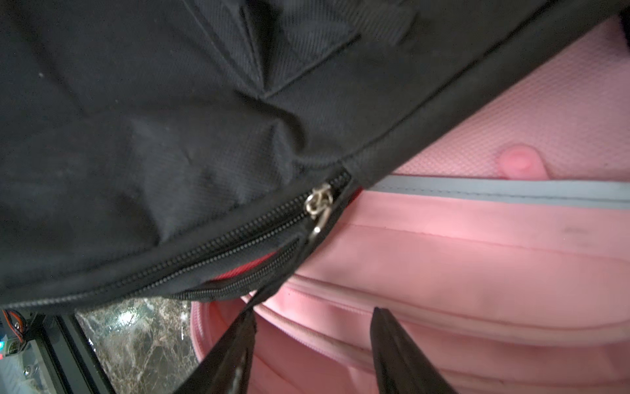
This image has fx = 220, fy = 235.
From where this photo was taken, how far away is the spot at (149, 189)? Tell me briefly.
Somewhere near 8.4 centimetres.

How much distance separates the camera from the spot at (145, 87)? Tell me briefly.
Roughly 9.2 centimetres.

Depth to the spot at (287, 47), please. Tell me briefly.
The depth is 8.0 centimetres.

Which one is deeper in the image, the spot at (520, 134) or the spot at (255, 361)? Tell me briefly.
The spot at (255, 361).

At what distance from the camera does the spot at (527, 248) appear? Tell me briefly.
It's about 9.1 centimetres away.

